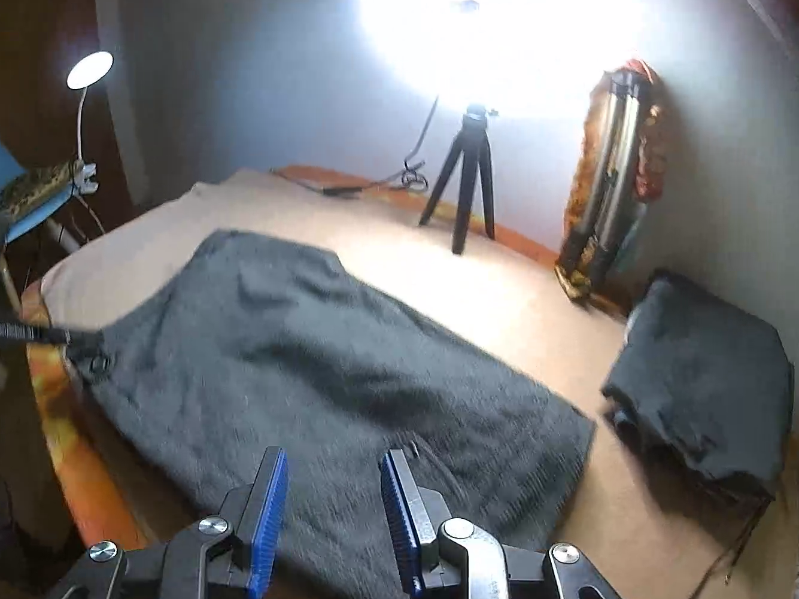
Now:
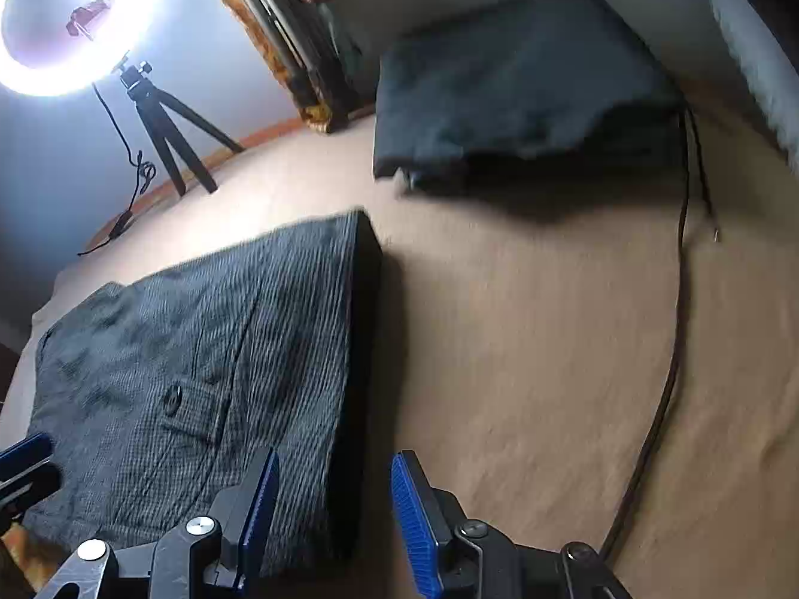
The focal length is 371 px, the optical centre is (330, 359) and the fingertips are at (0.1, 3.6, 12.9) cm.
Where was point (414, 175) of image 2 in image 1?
[622, 414]
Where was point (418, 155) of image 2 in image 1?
[639, 411]
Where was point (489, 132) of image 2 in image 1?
[679, 430]
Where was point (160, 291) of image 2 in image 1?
[401, 324]
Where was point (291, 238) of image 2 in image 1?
[559, 413]
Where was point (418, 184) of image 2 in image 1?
[620, 422]
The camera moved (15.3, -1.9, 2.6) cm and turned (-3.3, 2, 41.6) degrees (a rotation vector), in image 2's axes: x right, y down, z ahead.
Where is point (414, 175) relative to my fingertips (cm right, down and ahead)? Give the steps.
Match in image 1: (622, 414)
Lens distortion: too large to triangulate
Estimated depth ≈ 22.5 cm
Right of the camera ≈ 5.7 cm
Down from the camera ≈ -12.6 cm
From the fingertips = (right, down, depth) - fingertips = (5.7, -12.6, 22.5) - (0.1, 3.6, 12.9) = (5.6, -16.2, 9.6) cm
Would the fingertips close on that exact spot? no
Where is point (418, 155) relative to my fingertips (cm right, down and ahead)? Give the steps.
Match in image 1: (639, 411)
Lens distortion: too large to triangulate
Estimated depth ≈ 20.5 cm
Right of the camera ≈ 5.6 cm
Down from the camera ≈ -13.0 cm
From the fingertips = (right, down, depth) - fingertips = (5.6, -13.0, 20.5) - (0.1, 3.6, 12.9) = (5.5, -16.6, 7.6) cm
Would the fingertips close on that exact spot? no
